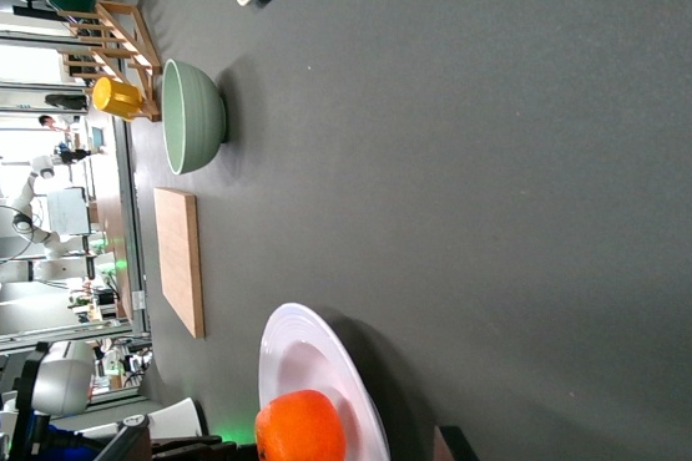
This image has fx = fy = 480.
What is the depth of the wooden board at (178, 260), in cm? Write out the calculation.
True size ≈ 24.2 cm
Edges: (174, 190), (183, 323)
Size in the image = √((183 - 174)² + (323 - 190)²) = 133 px
Distance = focal length × true size / size in the image = 480 × 24.2 / 133 = 87.3 cm
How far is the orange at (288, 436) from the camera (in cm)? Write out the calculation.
True size ≈ 6.4 cm
Edges: (256, 436), (344, 436)
Size in the image = 344 - 256 = 88 px
Distance = focal length × true size / size in the image = 480 × 6.4 / 88 = 34.9 cm
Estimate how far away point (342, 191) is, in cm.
34.8
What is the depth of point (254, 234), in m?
0.528
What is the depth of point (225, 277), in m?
0.652
